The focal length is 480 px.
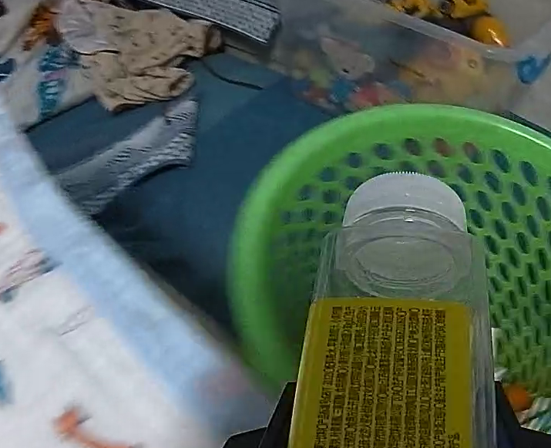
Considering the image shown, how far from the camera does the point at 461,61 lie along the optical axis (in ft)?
1.947

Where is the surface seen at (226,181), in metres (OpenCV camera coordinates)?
(-0.075, -0.065, 0.724)

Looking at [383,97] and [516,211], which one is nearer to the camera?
[516,211]

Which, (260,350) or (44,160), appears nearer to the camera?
(260,350)

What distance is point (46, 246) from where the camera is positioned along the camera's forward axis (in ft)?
0.878

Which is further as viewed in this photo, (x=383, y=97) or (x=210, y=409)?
(x=383, y=97)

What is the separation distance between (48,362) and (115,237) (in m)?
0.469

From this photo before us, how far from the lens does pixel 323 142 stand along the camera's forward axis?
0.965 feet

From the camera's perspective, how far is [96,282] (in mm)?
247

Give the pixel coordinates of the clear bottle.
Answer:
[391,414]

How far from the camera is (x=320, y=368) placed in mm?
99

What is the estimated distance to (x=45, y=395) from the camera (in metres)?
0.206

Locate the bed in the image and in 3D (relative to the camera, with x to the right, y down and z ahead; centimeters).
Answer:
(29, 306), at (-14.2, 4.1, 24.1)

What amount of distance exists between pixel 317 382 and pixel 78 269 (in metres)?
0.200

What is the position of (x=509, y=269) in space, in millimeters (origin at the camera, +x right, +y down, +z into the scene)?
(197, 37, 368)

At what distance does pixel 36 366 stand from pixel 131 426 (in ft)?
0.215

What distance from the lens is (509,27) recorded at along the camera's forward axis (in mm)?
696

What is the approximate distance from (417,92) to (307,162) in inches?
17.43

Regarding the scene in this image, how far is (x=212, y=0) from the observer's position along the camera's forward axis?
92.7cm

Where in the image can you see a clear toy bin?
[414, 28]
